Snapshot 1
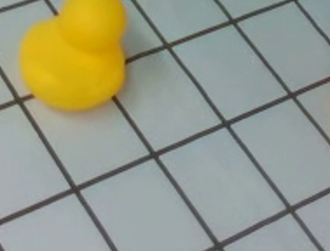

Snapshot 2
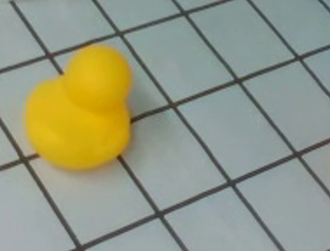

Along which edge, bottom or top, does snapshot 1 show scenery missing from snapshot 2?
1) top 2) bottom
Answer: 2
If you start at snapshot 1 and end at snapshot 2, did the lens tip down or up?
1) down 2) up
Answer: 2
